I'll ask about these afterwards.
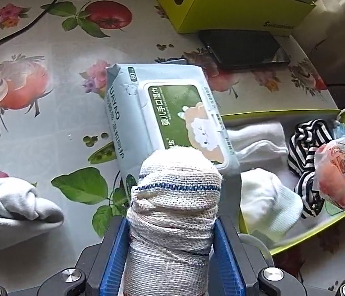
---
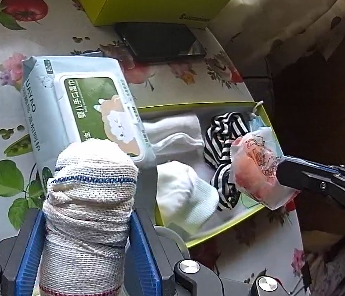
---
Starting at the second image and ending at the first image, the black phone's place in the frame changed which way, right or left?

right

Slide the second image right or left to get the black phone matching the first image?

right

